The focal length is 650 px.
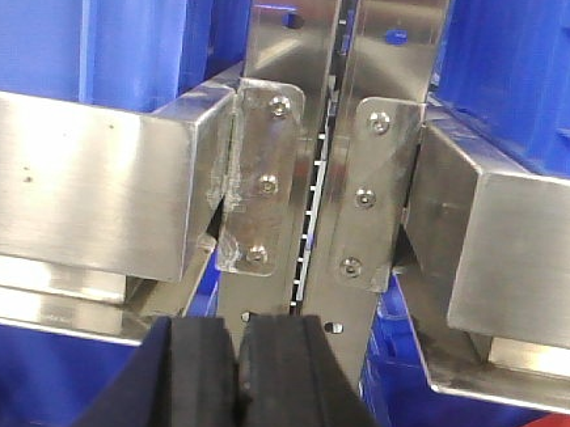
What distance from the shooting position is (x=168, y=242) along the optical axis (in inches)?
10.44

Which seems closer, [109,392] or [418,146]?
[109,392]

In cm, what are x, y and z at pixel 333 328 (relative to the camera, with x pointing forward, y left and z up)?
(46.7, -3.3, -8.1)

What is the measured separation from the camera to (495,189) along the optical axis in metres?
0.261

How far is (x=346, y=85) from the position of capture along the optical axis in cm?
37.0

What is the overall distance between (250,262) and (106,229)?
171 mm

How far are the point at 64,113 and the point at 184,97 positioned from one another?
0.235 ft

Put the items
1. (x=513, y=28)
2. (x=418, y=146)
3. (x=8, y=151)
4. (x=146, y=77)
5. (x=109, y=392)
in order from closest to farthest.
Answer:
(x=109, y=392)
(x=8, y=151)
(x=146, y=77)
(x=418, y=146)
(x=513, y=28)

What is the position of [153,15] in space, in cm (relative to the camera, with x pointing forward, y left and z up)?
(29.4, 6.1, 9.3)

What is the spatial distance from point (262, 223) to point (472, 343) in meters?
0.138

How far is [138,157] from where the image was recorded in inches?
9.84

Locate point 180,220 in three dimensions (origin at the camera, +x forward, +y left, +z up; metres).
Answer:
(0.264, 0.043, -0.003)

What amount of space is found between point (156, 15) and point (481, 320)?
0.639ft

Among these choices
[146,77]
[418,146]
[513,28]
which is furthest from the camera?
[513,28]

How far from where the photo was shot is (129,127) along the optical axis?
242 millimetres

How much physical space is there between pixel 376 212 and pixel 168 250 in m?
0.165

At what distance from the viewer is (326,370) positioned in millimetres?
94

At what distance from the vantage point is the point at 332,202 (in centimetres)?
38.0

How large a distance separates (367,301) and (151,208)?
0.225 m

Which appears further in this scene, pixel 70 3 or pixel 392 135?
pixel 392 135

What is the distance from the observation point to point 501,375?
309 mm

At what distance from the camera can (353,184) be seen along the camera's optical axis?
0.374 m

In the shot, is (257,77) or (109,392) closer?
(109,392)
